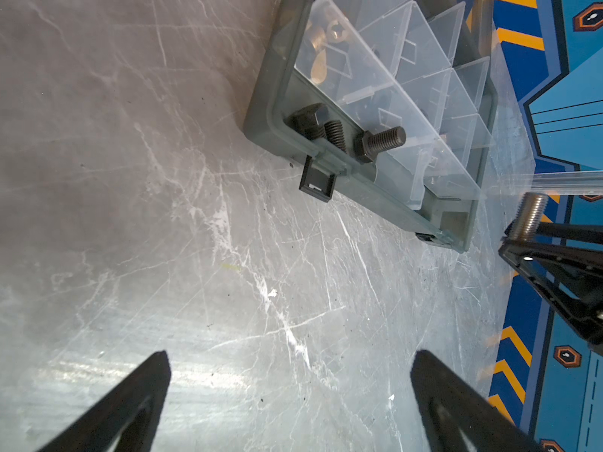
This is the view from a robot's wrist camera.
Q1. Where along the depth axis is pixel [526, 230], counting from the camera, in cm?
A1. 21.2

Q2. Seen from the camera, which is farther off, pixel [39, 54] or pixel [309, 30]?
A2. pixel [309, 30]

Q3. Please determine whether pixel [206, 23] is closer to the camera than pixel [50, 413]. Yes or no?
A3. No

